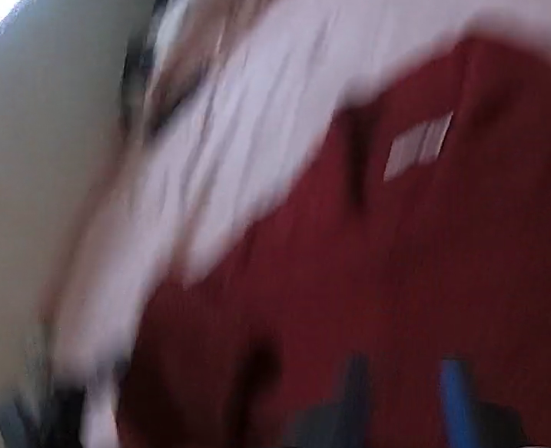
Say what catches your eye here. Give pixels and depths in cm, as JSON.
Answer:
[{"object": "white label", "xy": [418, 142], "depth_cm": 33.1}]

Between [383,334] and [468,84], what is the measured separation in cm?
17.6

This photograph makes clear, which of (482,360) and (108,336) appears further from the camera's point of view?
(108,336)

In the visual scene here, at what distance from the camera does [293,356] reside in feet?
1.002

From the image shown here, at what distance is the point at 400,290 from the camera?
0.825 ft

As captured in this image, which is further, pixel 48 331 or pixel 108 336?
pixel 48 331

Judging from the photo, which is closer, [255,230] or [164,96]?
[255,230]

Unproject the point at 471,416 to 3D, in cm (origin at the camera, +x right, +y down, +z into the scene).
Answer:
(3.8, 4.0, 8.4)

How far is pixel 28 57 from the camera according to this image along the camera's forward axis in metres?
1.197

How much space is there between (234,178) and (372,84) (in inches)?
8.70

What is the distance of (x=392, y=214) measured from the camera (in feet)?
0.947

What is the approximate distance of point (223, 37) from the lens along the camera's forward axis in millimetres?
1047

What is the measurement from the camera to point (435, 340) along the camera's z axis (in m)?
0.217

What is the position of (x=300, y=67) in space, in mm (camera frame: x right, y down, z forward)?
(26, -209, 610)

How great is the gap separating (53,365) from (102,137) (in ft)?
2.164

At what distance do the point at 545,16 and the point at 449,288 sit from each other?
0.234 metres

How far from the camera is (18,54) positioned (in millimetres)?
1178

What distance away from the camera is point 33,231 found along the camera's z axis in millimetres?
1154
